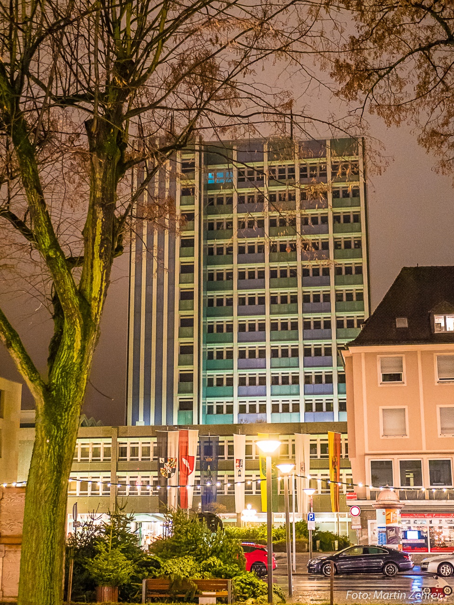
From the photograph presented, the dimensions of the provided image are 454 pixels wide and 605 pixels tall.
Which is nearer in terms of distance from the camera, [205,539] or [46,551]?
[46,551]

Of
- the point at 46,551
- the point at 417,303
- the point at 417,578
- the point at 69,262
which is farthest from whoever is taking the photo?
the point at 417,303

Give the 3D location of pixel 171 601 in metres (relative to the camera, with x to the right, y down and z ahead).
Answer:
(-1.06, 5.75, 14.24)

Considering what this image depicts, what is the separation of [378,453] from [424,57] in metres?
32.5

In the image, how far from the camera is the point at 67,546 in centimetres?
1527

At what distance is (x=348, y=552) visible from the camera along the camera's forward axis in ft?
98.3

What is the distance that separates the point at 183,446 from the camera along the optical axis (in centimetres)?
5059

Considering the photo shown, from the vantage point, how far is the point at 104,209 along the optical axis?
919 centimetres

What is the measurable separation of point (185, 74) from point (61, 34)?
161cm

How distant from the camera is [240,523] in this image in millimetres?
58094

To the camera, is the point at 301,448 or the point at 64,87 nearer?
the point at 64,87

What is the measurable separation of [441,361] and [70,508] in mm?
41275

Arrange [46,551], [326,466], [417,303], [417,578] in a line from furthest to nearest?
[326,466] → [417,303] → [417,578] → [46,551]

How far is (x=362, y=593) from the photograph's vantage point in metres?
21.4

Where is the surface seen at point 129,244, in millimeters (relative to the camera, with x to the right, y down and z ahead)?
(-1579, -934, 11930)

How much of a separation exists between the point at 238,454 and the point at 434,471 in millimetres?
20232

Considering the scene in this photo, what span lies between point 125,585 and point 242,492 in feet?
131

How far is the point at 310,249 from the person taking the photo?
33.6 feet

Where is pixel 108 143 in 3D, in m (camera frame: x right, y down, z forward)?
(-1.50, -2.00, 9.34)

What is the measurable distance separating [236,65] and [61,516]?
6.00m

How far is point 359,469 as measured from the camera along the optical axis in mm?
39469

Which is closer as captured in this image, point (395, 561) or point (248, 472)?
point (395, 561)

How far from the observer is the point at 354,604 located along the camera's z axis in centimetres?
1491
